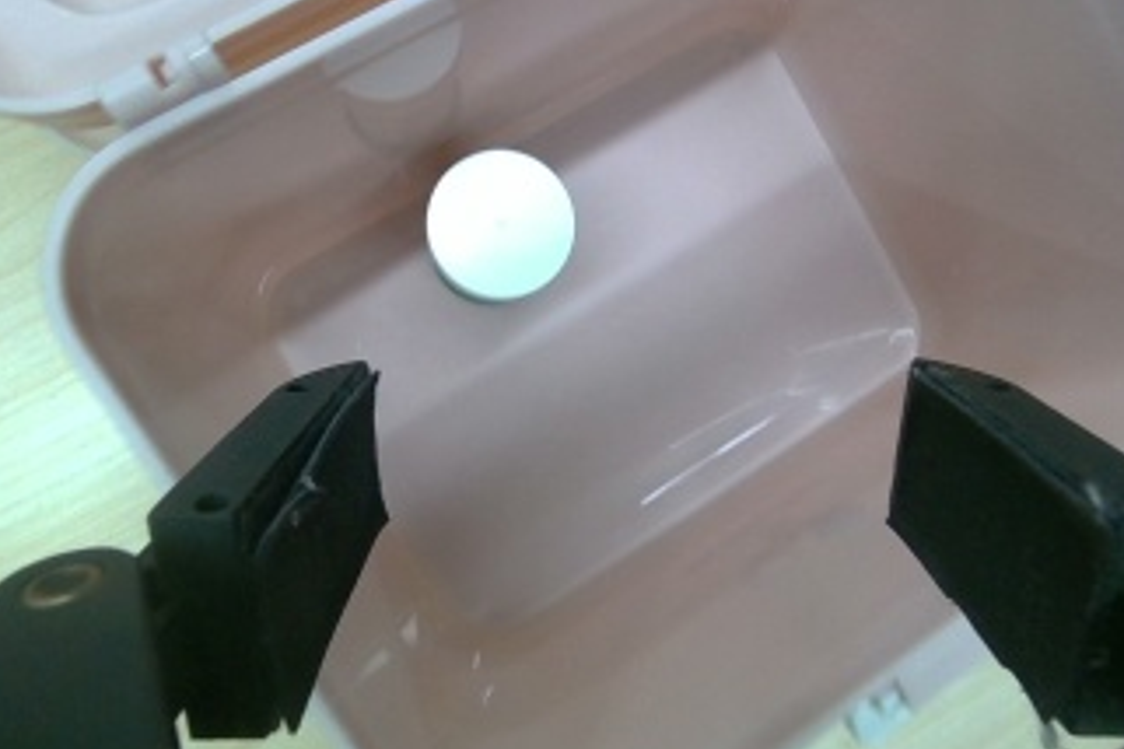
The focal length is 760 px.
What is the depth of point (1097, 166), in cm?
19.2
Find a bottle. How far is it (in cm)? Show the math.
Location: (498, 225)
Edges: (466, 157), (534, 292)
Span in pixels = sqrt((534 - 466)^2 + (292 - 157)^2) = 151 px
Actual span ≈ 4.0 cm
Distance = focal length * actual span / span in pixels = 760 * 4.0 / 151 = 20.1 cm
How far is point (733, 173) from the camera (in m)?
0.27
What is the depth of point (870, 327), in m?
0.28
